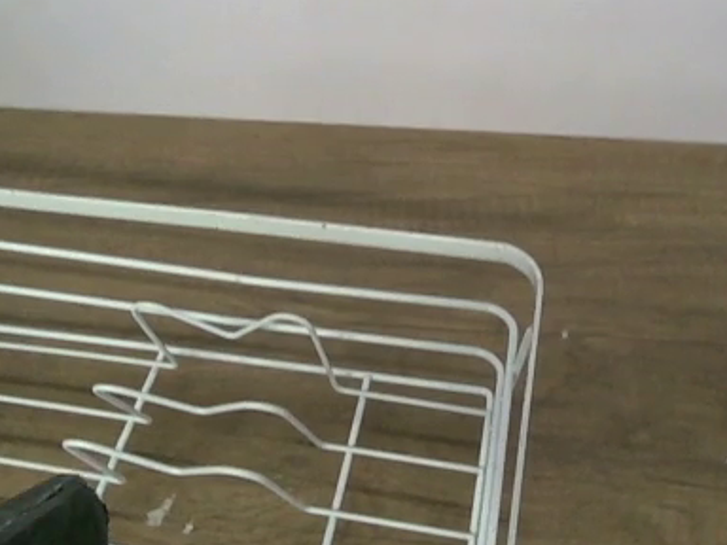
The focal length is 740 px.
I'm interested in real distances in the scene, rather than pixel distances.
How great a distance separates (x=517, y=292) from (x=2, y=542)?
0.369 m

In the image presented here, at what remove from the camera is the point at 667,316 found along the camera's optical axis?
0.402 meters

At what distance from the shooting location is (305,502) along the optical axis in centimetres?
36.1

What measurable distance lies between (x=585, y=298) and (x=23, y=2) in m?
0.409

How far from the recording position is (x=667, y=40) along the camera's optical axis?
0.437 meters

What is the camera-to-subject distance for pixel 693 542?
1.071 ft

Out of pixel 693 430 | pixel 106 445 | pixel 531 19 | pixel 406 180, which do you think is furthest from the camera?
pixel 406 180

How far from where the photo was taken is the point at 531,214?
461 mm

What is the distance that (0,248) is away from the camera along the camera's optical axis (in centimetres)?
48.6

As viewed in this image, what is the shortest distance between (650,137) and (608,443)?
23.6 centimetres

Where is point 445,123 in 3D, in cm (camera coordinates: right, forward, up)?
(5.9, 51.7, 10.5)

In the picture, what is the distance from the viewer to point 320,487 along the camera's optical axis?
1.198ft

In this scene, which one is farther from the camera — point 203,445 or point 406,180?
point 406,180

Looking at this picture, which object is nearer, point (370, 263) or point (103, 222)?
point (370, 263)

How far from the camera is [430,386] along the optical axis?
391mm

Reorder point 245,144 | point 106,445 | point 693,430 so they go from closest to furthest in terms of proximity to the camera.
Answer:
1. point 693,430
2. point 106,445
3. point 245,144

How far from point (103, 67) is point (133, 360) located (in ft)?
0.751

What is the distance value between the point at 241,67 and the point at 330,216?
0.126m

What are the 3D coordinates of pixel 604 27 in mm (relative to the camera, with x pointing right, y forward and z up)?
(148, 438, 151)

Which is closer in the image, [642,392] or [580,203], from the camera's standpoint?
[642,392]

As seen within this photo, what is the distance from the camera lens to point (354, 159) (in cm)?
50.8

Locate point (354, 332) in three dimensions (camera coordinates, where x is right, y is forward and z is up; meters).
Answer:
(-0.004, 0.416, -0.033)

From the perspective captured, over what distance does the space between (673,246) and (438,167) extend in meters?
0.161
